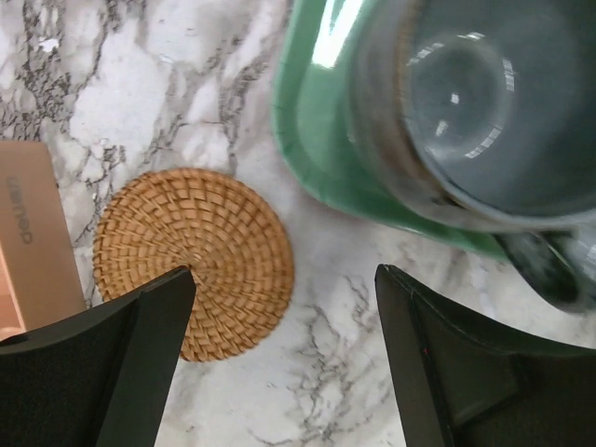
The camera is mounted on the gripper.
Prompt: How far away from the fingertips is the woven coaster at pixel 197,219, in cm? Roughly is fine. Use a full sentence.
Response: The straight-line distance between the gripper tips and the woven coaster at pixel 197,219 is 6 cm.

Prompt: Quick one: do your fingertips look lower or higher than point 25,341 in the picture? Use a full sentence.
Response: The fingertips are higher in the picture.

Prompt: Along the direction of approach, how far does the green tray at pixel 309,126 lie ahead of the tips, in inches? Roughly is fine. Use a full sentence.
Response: The approach depth from the fingertips to the green tray at pixel 309,126 is about 3 in.

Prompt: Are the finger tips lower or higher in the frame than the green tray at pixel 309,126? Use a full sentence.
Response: The finger tips are lower in the frame.

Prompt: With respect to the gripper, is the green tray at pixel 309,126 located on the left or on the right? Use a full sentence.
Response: Relative to the end effector, the green tray at pixel 309,126 falls on the right.

